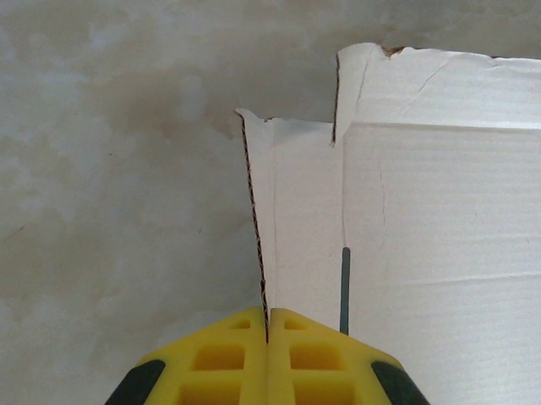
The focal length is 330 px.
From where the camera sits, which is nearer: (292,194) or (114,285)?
(292,194)

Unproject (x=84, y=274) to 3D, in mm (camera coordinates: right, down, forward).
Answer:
(-79, 30, 145)

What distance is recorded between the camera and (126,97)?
16.6cm

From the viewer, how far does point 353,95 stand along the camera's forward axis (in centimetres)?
11.5

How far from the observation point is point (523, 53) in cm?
20.7

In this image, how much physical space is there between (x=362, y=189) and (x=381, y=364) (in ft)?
0.227

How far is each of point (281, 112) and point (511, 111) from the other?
100mm

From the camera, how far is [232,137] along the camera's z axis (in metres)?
0.169

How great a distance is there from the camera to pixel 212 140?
16.7 cm

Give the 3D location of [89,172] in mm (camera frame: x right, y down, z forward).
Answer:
(-83, -15, 155)

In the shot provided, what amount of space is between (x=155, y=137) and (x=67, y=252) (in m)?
0.066

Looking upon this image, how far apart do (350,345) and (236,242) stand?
9.3 cm

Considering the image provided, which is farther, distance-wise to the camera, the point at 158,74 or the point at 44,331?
the point at 158,74

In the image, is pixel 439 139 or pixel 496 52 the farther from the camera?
pixel 496 52

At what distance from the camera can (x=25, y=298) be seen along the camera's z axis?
140 millimetres

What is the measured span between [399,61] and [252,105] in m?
0.081

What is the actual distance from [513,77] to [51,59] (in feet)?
0.675

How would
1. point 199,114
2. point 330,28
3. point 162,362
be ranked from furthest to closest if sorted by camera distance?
point 330,28 > point 199,114 > point 162,362

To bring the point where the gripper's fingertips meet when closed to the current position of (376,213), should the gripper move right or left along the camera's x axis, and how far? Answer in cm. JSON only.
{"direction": "right", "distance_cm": 4.0}

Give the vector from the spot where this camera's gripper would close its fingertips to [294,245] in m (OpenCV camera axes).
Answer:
(0.009, -0.020, 0.021)

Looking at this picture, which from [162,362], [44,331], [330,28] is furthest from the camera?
[330,28]

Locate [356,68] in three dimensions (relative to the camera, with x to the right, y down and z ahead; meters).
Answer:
(0.031, -0.046, 0.111)

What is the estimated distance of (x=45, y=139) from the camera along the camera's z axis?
156 mm

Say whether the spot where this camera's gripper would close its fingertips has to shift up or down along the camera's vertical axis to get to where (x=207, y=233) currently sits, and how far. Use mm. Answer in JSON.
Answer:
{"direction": "up", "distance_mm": 21}

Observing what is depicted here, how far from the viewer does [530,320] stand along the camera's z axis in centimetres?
13.7

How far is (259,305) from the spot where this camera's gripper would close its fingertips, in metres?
0.059

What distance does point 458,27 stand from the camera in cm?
20.5
